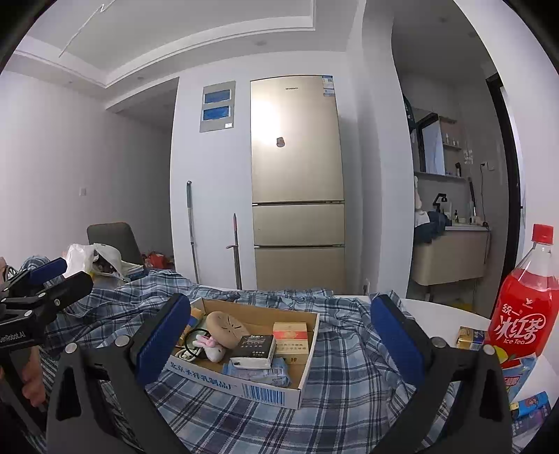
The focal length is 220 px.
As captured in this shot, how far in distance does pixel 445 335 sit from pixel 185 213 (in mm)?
1967

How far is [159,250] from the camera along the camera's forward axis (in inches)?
125.14

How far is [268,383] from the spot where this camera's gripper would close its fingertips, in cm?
16.9

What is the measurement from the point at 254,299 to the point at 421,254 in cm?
127.1

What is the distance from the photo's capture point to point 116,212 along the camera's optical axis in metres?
2.285

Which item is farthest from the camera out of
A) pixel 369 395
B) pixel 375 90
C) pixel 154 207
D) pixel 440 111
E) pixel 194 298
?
pixel 154 207

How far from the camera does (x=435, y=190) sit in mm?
1516

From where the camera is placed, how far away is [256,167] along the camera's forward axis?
1.195 metres

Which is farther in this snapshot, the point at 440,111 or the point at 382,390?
the point at 440,111

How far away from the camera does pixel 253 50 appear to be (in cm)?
148.9

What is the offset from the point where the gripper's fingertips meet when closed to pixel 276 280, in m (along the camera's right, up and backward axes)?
(-0.012, -0.245, -1.138)

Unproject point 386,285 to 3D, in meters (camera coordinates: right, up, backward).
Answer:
(0.718, -0.349, -1.268)

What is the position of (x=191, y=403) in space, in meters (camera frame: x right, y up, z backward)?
(-0.105, -0.204, -0.180)

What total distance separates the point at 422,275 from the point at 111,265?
1.693m

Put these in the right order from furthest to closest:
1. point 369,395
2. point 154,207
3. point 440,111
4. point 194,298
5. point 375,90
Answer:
1. point 154,207
2. point 440,111
3. point 375,90
4. point 194,298
5. point 369,395

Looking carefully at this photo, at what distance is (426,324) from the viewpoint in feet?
1.049

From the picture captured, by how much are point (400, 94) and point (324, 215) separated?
1.037m

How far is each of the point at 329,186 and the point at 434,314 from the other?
922mm

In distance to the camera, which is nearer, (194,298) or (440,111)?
(194,298)

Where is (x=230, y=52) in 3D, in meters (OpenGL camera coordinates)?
(-0.460, 1.736, -1.480)

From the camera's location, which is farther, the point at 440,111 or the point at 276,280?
the point at 440,111

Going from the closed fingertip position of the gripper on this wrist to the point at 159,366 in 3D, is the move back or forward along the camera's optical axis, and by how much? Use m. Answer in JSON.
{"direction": "back", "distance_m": 0.063}

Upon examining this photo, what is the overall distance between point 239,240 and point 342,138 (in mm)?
1208

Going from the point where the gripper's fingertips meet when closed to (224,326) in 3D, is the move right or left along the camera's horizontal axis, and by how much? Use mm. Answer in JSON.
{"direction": "left", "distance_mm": 83}

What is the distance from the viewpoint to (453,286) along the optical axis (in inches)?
60.79

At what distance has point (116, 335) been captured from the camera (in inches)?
10.47

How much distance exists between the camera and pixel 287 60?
5.016ft
